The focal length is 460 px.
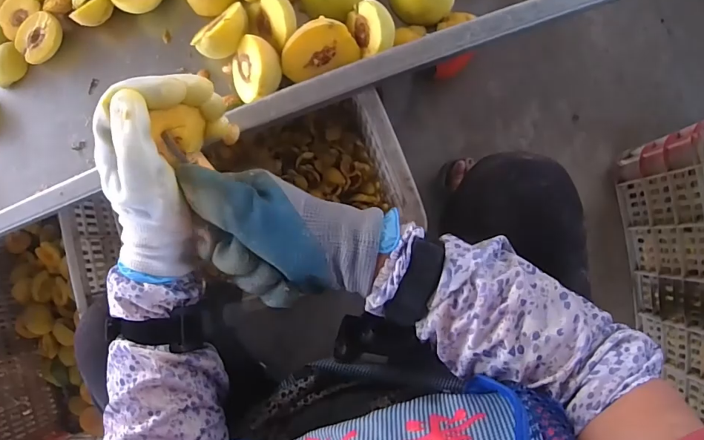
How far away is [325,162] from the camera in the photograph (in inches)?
27.49

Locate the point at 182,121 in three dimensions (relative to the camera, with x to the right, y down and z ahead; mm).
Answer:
(-114, -67, 290)

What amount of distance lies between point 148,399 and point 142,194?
15.0 cm

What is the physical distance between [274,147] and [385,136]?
260 mm

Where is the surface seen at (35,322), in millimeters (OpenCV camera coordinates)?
(-571, 209, 686)

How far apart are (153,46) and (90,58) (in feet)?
0.26

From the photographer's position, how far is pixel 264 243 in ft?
0.92

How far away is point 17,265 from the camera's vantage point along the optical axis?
2.269 ft

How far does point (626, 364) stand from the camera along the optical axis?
242 millimetres

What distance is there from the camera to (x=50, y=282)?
0.71m

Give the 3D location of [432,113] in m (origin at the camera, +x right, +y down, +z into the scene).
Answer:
(0.145, -0.177, 0.770)

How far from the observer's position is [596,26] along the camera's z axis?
70.4 centimetres

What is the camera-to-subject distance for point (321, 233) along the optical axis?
0.28 meters

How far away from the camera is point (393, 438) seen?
26.3 centimetres

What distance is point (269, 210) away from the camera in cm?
27.5
